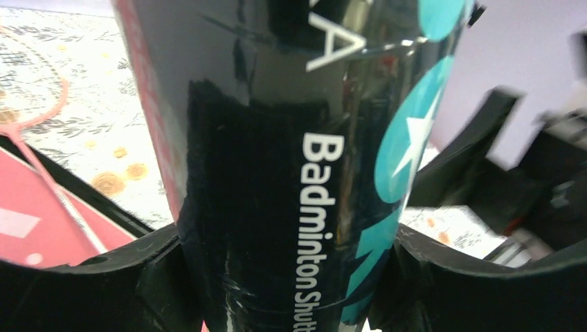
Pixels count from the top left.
How much farther than the point at (201, 87) is the point at (477, 216) from the camera? Use cm. Leave out the unit. Answer: 18.7
Find the distance between the point at (265, 247) and the camera. Use cm. Leave out the unit. Answer: 6.9
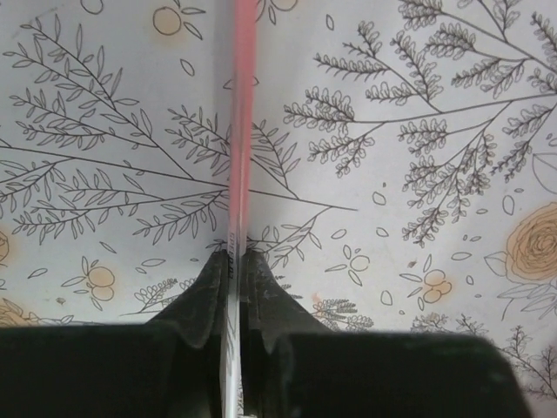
Find the distance between the point at (473, 57) and the camera. Use cm. Leave out the unit. Answer: 13.5
